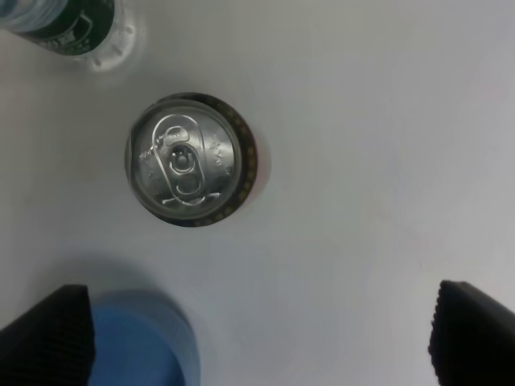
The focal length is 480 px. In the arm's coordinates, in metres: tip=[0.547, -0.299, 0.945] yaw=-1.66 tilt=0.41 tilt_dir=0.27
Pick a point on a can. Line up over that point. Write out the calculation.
Can: at (191, 152)
Spot straight below the gripper: (308, 237)
Gap right in the picture ≈ -0.049 m
Gap up in the picture ≈ 0.050 m
Picture right, in the arm's axes = (cos(yaw), sin(yaw)) = (cos(-1.66), sin(-1.66)) = (-0.089, -0.996)
Picture up, in the arm's axes = (-sin(yaw), cos(yaw)) = (0.996, -0.089)
Move = gap right × picture right + gap up × picture up = -0.049 × (-0.089, -0.996) + 0.050 × (0.996, -0.089) = (0.054, 0.044) m
Target = tip + move = (0.547, -0.299) + (0.054, 0.044) = (0.601, -0.255) m
Length of the move = √(0.054² + 0.044²) = 0.070 m
Lined up before the move (within 0.02 m)? 0.070 ≥ 0.02, so no
